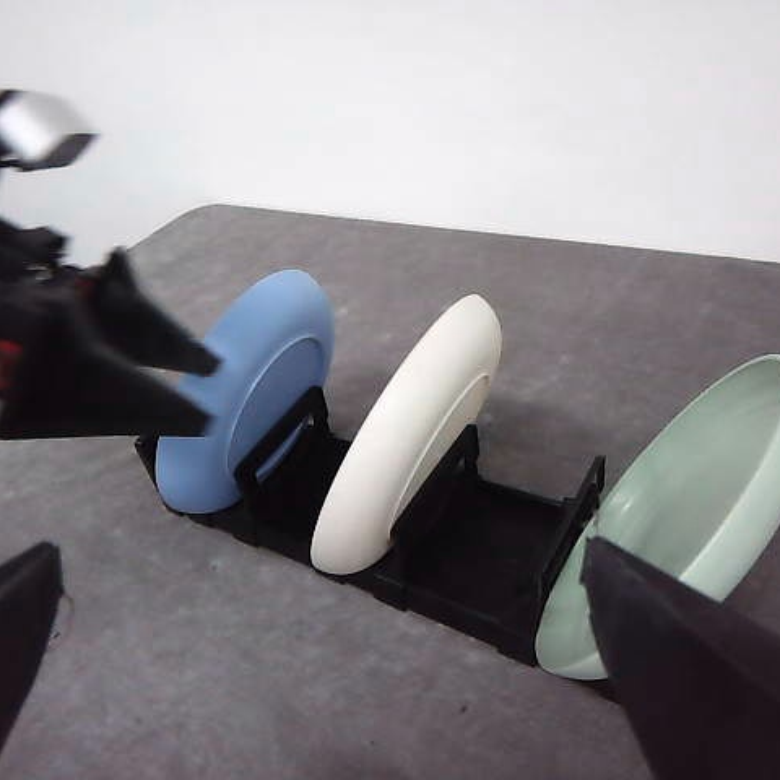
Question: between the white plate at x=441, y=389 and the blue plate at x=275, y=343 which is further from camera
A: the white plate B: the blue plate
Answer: B

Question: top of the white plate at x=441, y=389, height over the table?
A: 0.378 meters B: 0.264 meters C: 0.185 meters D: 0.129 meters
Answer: C

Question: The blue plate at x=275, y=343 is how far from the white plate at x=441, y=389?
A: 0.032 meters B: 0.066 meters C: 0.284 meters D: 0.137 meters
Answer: D

